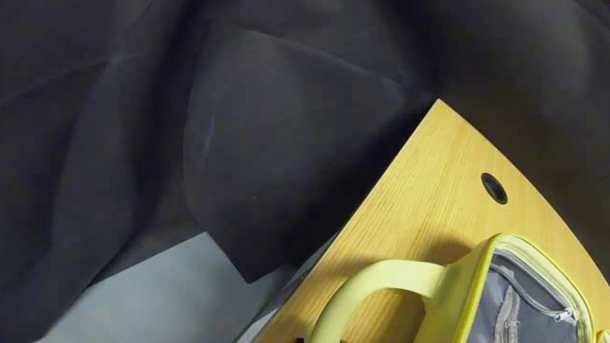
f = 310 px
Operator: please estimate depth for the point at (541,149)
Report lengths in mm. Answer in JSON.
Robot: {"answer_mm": 434}
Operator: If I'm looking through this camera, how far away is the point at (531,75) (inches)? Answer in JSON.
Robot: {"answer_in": 14.7}
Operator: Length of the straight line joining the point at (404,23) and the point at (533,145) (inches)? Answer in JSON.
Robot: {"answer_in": 13.3}
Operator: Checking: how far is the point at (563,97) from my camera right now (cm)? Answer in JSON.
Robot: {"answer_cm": 35.3}
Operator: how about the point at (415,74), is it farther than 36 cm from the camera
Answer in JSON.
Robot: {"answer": true}
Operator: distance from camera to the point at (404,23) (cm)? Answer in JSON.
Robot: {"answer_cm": 44.8}
